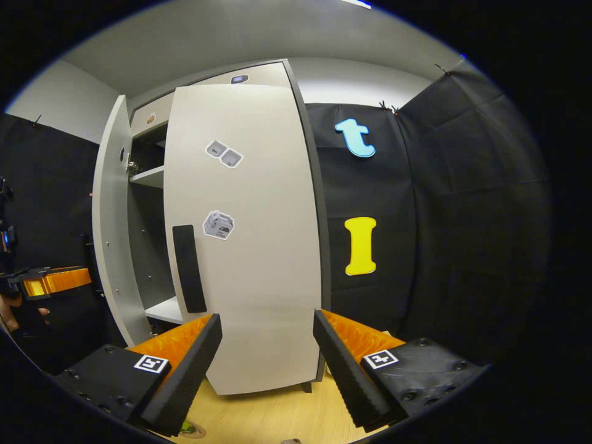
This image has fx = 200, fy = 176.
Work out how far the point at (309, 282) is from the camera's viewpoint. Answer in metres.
0.341
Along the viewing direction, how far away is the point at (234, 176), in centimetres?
32.4
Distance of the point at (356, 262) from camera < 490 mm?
No.
